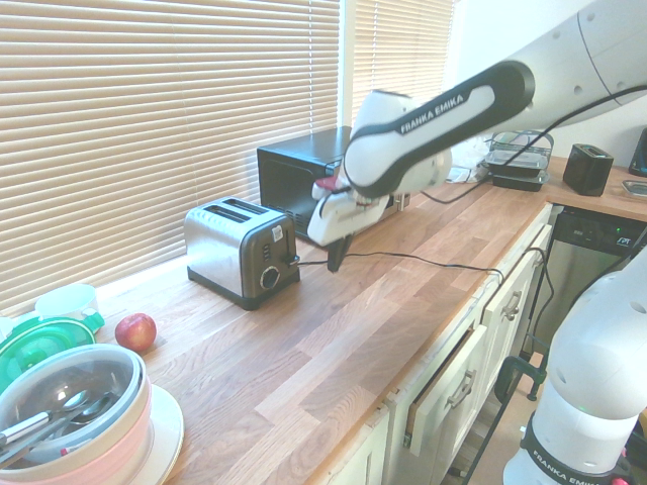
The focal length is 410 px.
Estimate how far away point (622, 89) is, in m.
0.423
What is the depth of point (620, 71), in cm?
40.4
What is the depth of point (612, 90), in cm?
42.4
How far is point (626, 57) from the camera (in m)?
0.393
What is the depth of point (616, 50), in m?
0.393
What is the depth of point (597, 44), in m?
0.400
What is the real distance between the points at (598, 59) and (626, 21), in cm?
3.5
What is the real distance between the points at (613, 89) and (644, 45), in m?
0.048
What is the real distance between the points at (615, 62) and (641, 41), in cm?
2.4
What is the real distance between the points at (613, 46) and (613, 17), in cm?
2.6
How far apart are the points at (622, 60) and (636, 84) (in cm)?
4.0
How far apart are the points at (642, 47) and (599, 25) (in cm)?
4.4
